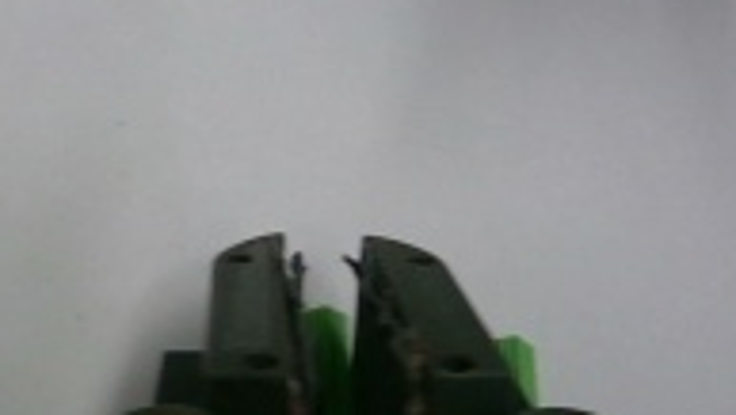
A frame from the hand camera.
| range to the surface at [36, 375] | 9.7 centimeters |
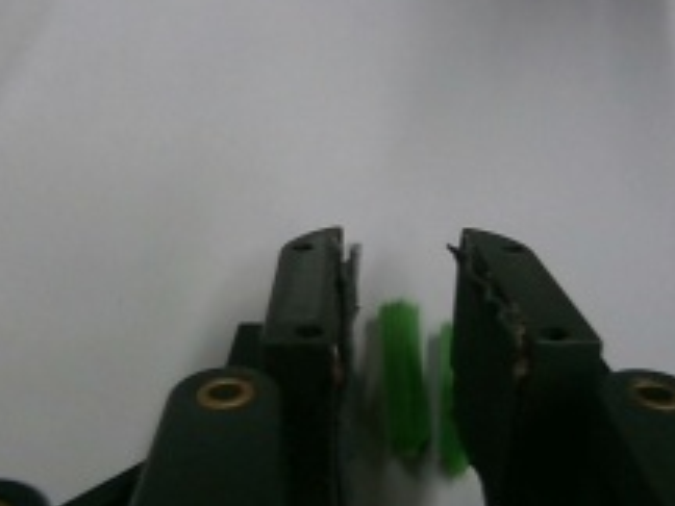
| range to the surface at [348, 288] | 9.4 centimeters |
